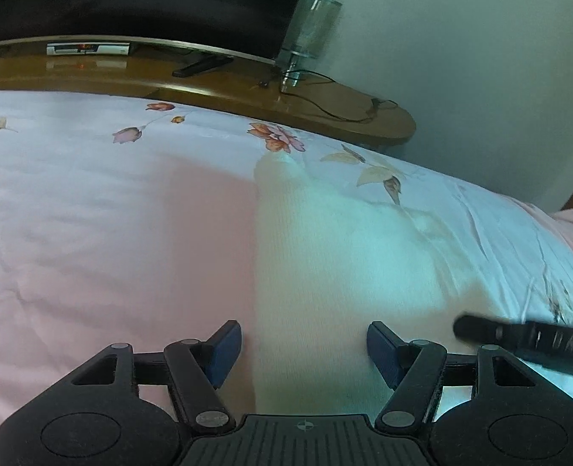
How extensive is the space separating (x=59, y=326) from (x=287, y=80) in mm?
849

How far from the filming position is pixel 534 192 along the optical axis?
1.30 meters

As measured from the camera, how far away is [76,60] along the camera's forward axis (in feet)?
2.07

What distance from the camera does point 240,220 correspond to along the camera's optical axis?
0.25 m

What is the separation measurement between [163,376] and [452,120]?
1.30m

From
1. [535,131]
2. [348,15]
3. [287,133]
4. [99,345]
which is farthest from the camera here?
[535,131]

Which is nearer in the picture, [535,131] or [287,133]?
[287,133]

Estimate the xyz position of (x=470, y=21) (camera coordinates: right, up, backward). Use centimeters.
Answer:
(63.6, 77.2, -80.2)

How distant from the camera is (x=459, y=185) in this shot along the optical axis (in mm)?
473

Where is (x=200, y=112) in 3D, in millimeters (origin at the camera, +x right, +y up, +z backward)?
(-105, 147, -360)

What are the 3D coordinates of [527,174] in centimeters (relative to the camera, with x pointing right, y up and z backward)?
(119.0, 31.5, -122.8)

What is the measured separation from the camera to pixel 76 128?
10.66 inches

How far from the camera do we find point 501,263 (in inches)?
13.44

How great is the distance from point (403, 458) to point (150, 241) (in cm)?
20.0

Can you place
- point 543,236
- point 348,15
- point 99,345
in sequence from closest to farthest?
point 99,345 < point 543,236 < point 348,15

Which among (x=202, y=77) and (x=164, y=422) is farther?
(x=202, y=77)

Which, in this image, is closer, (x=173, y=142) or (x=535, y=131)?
(x=173, y=142)

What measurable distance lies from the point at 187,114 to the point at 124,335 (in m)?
0.28

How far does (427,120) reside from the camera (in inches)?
42.49

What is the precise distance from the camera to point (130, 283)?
0.580ft

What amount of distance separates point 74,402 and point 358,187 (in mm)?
328

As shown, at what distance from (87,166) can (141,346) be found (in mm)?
175

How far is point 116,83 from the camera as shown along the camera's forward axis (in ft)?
1.93
